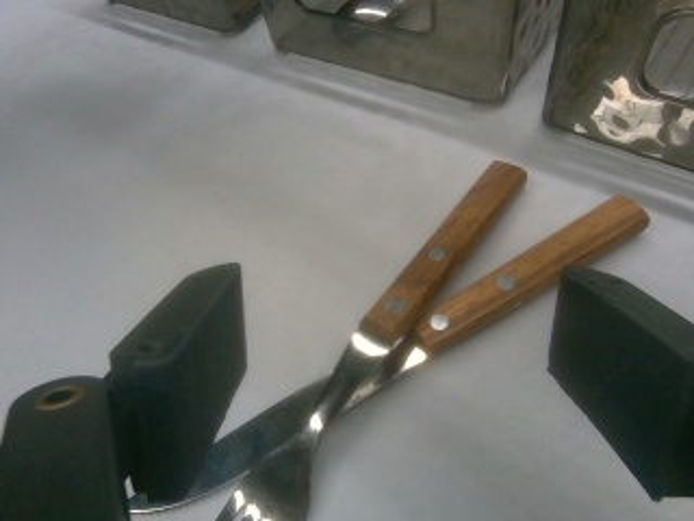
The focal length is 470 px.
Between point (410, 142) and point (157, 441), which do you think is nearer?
point (157, 441)

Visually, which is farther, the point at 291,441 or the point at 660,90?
the point at 660,90

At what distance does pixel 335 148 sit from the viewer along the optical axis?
0.231 meters

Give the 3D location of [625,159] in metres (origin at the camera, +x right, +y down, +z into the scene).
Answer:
(0.119, -0.043, 0.198)

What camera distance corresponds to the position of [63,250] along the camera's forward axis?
0.219 meters

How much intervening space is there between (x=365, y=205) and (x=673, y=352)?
15.0cm

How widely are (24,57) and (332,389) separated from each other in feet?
1.137

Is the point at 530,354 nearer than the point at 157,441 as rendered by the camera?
No

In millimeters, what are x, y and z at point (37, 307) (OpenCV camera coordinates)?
(-132, 20, 202)

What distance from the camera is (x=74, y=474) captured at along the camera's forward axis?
0.050 m

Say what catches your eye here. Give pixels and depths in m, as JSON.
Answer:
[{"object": "fork", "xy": [439, 255], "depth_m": 0.165}]

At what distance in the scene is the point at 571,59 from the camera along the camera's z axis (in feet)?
0.605

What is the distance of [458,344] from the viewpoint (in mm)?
163

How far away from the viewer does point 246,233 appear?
0.208 m

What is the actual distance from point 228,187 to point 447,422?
146 mm

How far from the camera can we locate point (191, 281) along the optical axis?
0.293 feet

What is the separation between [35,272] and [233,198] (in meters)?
0.094

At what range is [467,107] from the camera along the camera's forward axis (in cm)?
23.3
